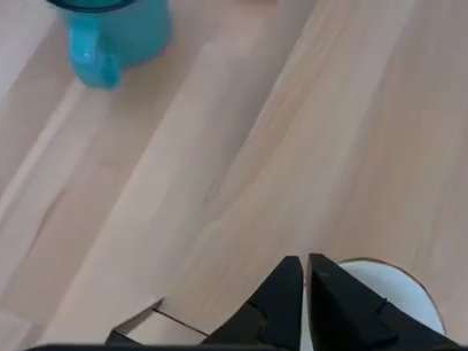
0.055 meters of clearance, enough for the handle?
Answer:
yep
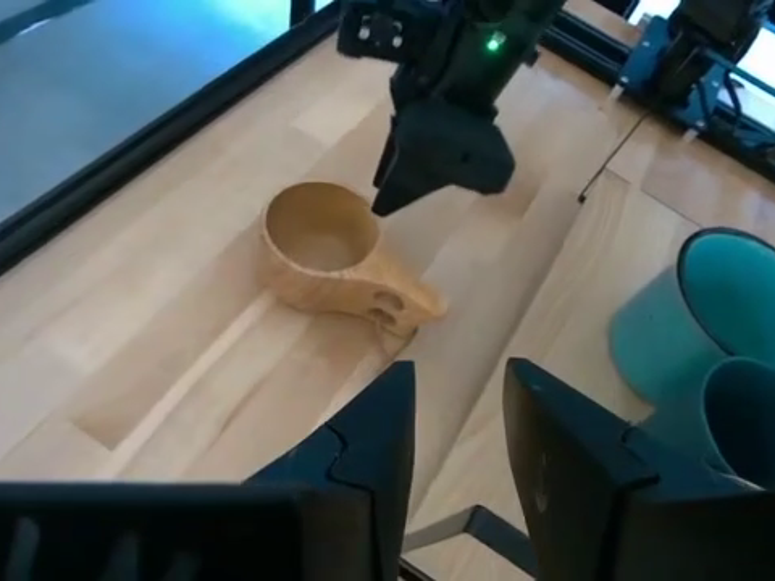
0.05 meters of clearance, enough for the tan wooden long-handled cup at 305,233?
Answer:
nope
